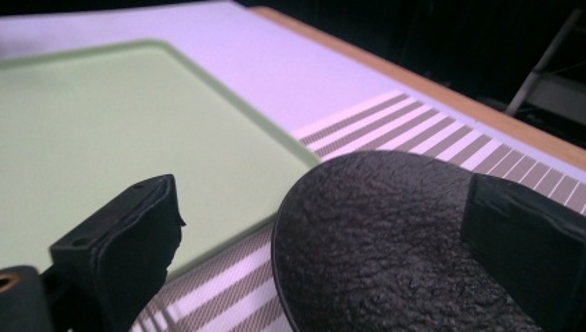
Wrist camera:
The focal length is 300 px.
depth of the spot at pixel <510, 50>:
58 in
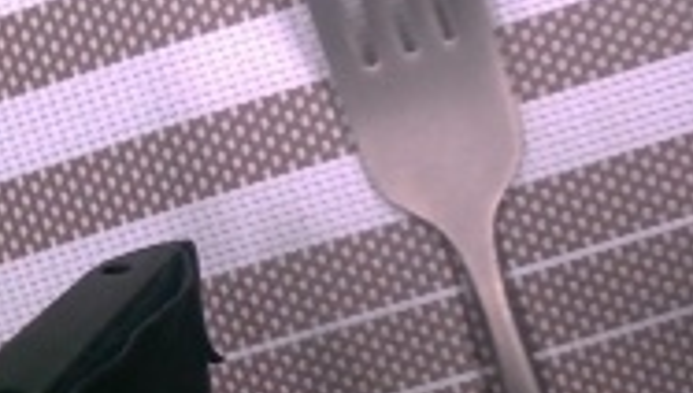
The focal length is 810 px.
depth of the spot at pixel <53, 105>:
5 in
